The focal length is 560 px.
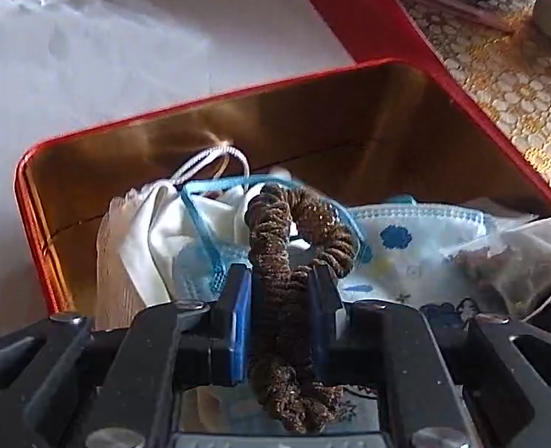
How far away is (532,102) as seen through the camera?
13.38 inches

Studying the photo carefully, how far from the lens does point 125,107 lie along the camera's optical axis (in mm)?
286

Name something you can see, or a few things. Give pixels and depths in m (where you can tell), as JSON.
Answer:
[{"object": "red tin box", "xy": [209, 114], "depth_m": 0.211}, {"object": "brown hair scrunchie", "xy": [295, 244]}, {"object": "white cloth", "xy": [151, 236], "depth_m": 0.172}]

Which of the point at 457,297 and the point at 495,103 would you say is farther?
the point at 495,103

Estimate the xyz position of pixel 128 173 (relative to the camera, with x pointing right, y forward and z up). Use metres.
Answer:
(-0.058, 0.213, 0.019)

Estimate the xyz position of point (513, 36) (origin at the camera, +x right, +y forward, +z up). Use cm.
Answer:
(18.7, 38.9, 14.1)

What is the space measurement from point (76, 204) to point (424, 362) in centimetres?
16.7

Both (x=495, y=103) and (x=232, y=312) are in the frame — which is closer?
(x=232, y=312)

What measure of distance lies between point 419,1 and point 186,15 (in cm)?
18.3

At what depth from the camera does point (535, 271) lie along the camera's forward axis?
15.6 centimetres

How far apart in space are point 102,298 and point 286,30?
217mm

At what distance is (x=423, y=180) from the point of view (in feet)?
0.860

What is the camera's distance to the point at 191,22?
0.330m

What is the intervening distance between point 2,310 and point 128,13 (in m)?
0.214

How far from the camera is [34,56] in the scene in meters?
0.299

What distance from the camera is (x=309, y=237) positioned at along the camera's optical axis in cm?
16.2

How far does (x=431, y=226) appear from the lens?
7.11 inches

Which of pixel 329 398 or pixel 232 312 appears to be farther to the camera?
pixel 329 398
